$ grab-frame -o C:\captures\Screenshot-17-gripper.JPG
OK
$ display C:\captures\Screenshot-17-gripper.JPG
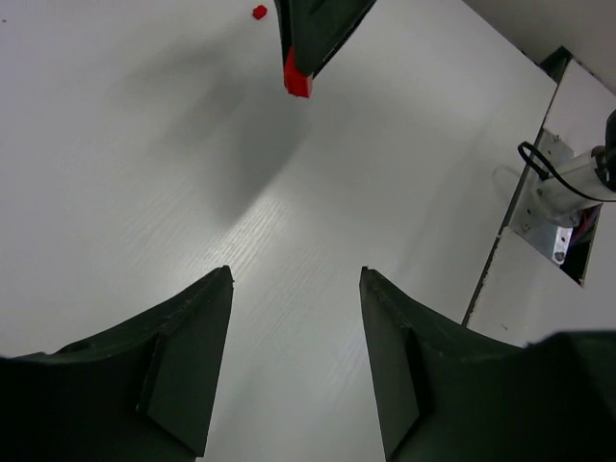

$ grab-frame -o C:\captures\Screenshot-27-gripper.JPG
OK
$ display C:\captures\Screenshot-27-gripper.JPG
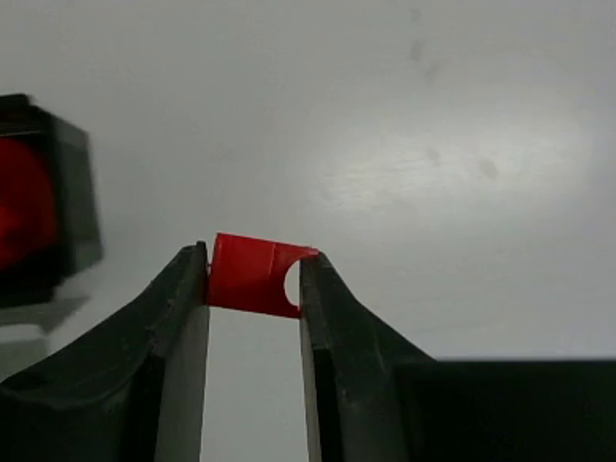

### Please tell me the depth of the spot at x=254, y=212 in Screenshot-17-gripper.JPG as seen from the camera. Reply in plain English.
0.365 m.

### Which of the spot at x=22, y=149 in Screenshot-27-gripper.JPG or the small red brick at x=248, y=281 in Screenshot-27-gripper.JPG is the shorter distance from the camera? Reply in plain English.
The small red brick at x=248, y=281 in Screenshot-27-gripper.JPG is the nearer one.

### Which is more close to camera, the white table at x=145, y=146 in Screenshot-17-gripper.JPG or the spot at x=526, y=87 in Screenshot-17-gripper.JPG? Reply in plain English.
The white table at x=145, y=146 in Screenshot-17-gripper.JPG sits closer.

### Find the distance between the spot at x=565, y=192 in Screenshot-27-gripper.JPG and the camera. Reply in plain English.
I'd estimate 0.399 m.

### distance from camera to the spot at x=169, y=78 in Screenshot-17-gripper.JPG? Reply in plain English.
Close to 0.381 m.

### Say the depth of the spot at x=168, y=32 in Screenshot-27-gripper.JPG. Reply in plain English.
I'd say 0.354 m.

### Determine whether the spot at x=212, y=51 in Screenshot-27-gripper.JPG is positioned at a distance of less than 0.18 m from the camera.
no

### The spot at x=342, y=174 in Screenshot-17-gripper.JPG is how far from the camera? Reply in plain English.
It's 0.414 m away.

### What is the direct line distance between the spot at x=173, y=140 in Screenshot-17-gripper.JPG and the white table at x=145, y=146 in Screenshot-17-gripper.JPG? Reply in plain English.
My estimate is 0.027 m.

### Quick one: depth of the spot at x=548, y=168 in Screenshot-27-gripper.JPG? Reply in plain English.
Roughly 0.396 m from the viewpoint.

